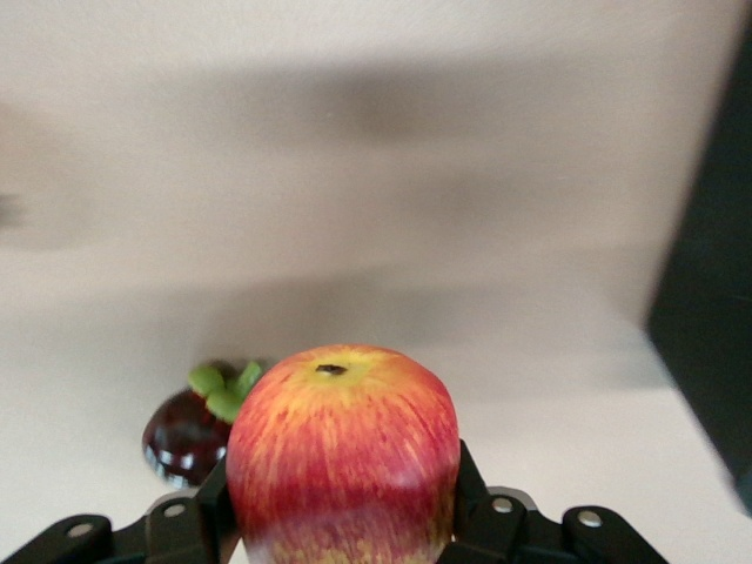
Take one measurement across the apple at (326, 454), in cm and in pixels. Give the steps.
True size ≈ 6.4 cm
Edges: (227, 454), (458, 454)
Size in the image = 458 - 227 = 231 px
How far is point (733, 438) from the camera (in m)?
0.177
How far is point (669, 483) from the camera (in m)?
0.330
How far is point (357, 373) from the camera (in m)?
0.133
